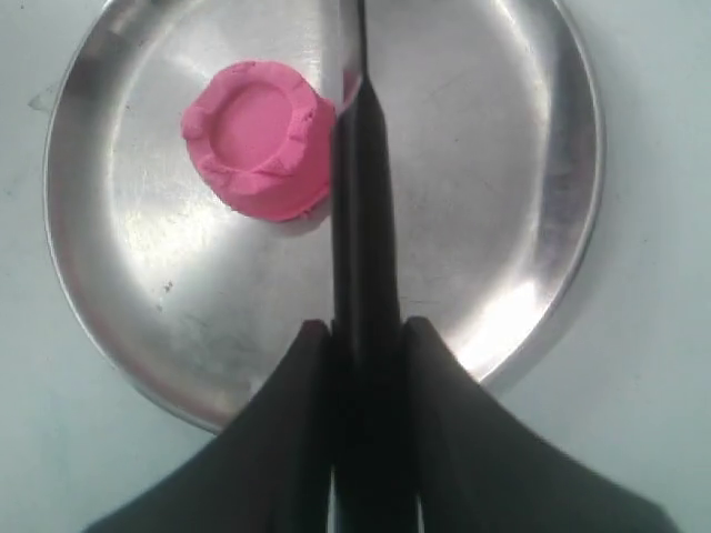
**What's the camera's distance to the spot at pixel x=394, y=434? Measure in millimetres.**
78 millimetres.

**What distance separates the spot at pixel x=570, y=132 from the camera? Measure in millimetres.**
The spot at pixel x=570, y=132 sits about 235 millimetres away.

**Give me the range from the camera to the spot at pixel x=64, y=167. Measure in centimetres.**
27.9 centimetres.

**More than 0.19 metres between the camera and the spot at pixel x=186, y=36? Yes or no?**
yes

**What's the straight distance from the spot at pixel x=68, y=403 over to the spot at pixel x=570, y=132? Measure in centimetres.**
Best guess: 26.0 centimetres.

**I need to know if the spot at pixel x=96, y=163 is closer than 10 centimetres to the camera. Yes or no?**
no

